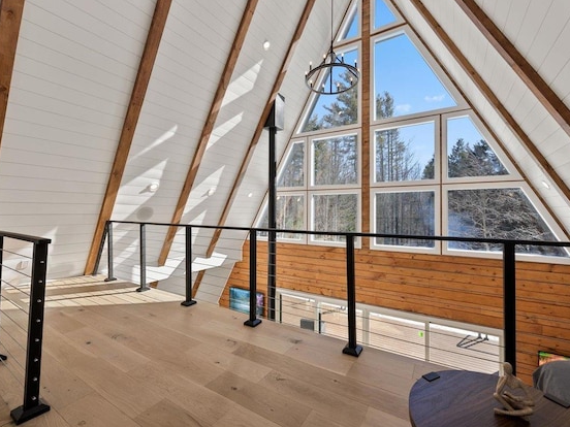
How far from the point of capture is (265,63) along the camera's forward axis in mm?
4343

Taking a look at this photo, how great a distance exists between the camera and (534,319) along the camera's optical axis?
157 inches

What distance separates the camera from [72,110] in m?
2.86

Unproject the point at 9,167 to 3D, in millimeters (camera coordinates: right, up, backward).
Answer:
(-2457, 414, -2773)

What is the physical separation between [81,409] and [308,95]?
569 cm

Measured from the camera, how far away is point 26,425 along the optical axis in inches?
56.4

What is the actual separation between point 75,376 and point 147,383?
0.46 meters

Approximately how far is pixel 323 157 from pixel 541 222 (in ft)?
11.9

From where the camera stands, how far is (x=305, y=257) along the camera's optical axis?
6.05 meters

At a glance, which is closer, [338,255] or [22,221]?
[22,221]

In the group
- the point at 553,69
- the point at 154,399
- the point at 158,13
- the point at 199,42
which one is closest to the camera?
the point at 154,399

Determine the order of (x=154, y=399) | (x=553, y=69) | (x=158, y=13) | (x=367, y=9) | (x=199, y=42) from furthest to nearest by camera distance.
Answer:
(x=367, y=9)
(x=199, y=42)
(x=158, y=13)
(x=553, y=69)
(x=154, y=399)

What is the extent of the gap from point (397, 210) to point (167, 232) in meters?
3.84

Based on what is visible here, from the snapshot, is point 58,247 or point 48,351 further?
point 58,247

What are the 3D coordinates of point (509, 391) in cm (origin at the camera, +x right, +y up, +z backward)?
(68, -54, -86)

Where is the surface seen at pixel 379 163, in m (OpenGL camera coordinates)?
(1.71, 0.91, -5.23)

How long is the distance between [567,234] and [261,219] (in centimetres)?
527

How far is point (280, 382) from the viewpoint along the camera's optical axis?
1.67m

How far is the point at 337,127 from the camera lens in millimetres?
5666

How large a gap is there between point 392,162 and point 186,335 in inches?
168

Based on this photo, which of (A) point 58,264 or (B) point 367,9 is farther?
(B) point 367,9

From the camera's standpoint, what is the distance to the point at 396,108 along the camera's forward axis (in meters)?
5.07

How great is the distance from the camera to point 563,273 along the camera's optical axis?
3.85m
